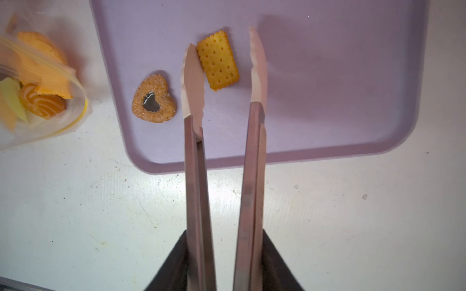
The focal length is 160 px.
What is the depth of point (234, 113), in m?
0.189
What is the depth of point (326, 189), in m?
0.196
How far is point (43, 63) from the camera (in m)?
0.178
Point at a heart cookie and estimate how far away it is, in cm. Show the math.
Pixel: (154, 102)
Edges: (131, 109), (169, 93)
Size in the image = √((169 - 131)² + (109 - 93)²) = 41 px
Physical size ≈ 4.9 cm
Depth = focal length · physical size / size in the image = 160 · 4.9 / 41 = 19.1 cm
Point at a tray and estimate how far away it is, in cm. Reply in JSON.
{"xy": [340, 87], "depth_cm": 17.2}
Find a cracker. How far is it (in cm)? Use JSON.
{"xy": [217, 60], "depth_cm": 17.2}
